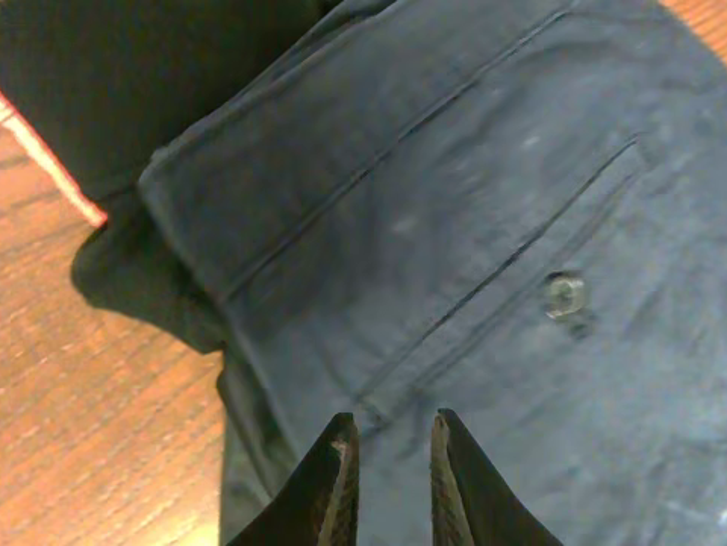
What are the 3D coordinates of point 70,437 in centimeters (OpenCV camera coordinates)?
(-10.9, 6.2, 19.0)

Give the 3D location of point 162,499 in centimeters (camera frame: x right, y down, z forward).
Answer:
(-7.6, 8.6, 19.2)

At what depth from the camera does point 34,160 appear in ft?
0.653

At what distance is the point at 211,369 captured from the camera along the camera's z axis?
0.200m

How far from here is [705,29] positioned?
25.2 centimetres

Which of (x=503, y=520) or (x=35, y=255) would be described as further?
(x=35, y=255)

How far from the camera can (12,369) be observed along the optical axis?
0.190m

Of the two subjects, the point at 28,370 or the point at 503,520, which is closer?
the point at 503,520

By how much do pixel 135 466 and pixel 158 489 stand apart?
1.2cm

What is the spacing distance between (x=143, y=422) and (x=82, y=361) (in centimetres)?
3.3

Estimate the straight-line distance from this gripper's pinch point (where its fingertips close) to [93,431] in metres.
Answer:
0.147

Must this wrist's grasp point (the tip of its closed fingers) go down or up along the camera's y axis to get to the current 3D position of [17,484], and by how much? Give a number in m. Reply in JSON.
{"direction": "down", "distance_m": 0.043}

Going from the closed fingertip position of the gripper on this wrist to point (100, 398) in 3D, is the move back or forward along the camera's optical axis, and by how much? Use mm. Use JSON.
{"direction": "forward", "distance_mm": 98}

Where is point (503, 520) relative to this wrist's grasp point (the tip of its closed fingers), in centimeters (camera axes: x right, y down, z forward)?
(1.1, -0.5, -3.8)

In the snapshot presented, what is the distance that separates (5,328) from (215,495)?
3.97 inches

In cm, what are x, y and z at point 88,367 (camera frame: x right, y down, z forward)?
(-10.4, 3.6, 19.4)

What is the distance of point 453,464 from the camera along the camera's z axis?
7.1 centimetres

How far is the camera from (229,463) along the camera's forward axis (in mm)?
194

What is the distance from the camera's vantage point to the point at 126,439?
0.193 m

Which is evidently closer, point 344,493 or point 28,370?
point 344,493

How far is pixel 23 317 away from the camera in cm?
19.2

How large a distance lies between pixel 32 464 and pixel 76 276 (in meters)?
0.070

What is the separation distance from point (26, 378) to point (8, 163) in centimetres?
8.3

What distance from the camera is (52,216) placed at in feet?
0.648

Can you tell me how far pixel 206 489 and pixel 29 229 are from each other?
0.397 ft
